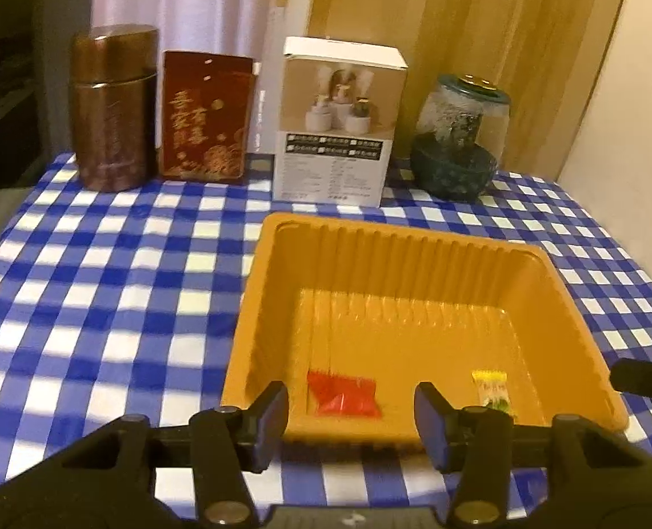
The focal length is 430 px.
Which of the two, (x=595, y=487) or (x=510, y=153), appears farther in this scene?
(x=510, y=153)

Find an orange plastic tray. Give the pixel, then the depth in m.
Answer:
(576, 326), 0.306 m

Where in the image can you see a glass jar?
(459, 140)

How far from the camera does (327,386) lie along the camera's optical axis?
300 millimetres

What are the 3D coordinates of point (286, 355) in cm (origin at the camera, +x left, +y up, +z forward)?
(3.1, -7.1, 32.6)

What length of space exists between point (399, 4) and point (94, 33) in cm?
39.0

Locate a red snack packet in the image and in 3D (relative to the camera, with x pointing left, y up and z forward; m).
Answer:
[344, 394], at (-0.013, -0.093, 0.295)

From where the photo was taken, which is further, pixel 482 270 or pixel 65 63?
pixel 65 63

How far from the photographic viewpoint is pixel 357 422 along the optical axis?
0.221 metres

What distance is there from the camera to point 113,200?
18.31 inches

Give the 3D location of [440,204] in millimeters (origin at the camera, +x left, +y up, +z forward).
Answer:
(-155, 84, 565)

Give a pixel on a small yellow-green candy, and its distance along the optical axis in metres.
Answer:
(491,390), 0.311 metres

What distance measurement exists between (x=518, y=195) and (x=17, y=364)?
69.5cm

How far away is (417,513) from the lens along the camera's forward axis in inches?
2.28

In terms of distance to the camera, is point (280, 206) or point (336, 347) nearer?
point (336, 347)

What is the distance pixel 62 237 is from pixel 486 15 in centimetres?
62.6

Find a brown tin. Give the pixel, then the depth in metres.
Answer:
[116, 109], 0.422 metres

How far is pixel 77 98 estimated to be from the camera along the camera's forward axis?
0.404 meters

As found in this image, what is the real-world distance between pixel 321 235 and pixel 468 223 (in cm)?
24.9

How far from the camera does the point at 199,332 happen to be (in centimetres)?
33.4

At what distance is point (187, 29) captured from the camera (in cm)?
117.8

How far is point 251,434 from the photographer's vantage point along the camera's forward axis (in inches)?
3.69

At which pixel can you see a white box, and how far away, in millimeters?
[339,123], 458 millimeters
